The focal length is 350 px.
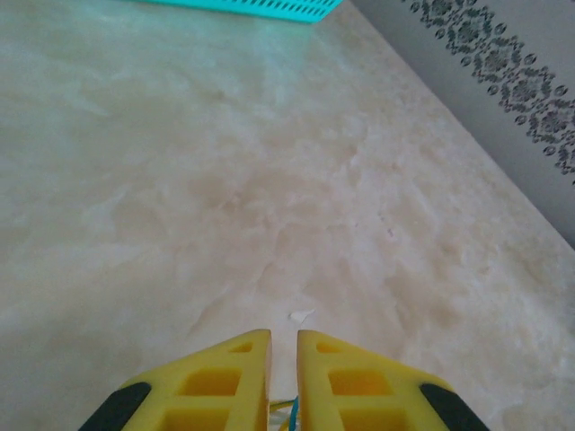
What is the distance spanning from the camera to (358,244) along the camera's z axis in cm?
23.1

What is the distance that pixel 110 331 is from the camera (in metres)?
0.129

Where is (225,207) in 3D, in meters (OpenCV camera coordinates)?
(-0.029, -0.006, 0.188)

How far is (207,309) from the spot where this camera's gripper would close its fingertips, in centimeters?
6.8

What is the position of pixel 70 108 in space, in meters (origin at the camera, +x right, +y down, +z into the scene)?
(-0.103, -0.054, 0.170)

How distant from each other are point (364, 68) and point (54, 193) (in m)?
0.364

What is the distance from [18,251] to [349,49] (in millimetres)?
402

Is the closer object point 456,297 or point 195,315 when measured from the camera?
point 195,315

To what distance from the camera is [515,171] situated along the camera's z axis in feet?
1.759

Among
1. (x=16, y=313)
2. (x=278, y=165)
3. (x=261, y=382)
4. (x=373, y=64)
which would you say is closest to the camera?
(x=261, y=382)

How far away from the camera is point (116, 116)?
182 millimetres

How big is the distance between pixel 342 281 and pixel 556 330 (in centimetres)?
24.4

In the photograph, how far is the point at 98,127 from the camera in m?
0.173

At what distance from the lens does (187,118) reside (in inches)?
8.23

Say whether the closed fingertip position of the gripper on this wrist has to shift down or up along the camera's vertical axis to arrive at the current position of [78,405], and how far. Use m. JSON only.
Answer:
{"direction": "down", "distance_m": 0.026}

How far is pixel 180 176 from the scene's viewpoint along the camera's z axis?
18.3 cm

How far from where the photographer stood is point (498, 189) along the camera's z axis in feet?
1.409

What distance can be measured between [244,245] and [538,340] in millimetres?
267

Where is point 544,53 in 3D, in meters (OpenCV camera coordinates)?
(0.356, -0.224, 0.474)

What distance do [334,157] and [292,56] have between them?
12.2 cm

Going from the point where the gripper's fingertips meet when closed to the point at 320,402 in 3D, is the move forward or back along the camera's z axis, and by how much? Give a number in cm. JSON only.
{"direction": "back", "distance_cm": 3.5}

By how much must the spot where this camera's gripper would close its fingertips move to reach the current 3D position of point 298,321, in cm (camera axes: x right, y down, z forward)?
(0.8, 1.7, 8.0)

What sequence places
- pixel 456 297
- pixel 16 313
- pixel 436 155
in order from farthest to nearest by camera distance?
1. pixel 436 155
2. pixel 456 297
3. pixel 16 313

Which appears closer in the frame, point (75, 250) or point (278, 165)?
point (75, 250)

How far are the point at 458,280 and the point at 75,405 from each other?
258mm

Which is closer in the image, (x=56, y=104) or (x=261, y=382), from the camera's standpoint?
(x=261, y=382)

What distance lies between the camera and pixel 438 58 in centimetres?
55.3
